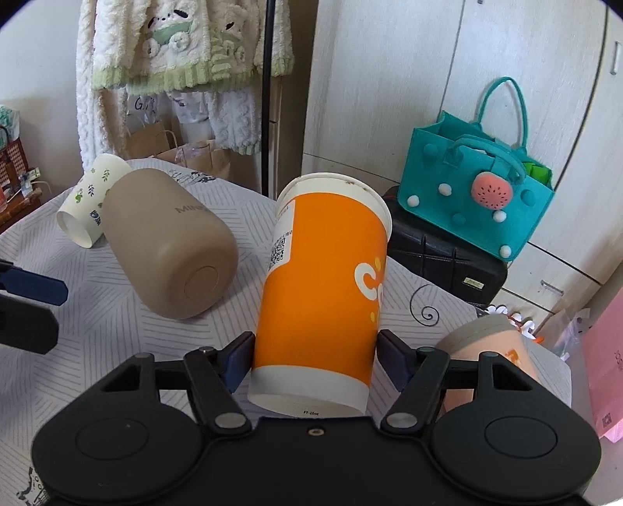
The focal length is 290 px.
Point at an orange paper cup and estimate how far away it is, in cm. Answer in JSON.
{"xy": [323, 295], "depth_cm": 13.2}
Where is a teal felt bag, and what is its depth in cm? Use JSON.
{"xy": [483, 209], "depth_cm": 47.7}
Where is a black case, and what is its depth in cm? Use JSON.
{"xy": [440, 264], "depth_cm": 57.1}
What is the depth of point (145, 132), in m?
1.003
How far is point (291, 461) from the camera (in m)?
0.046
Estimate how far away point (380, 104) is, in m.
0.617
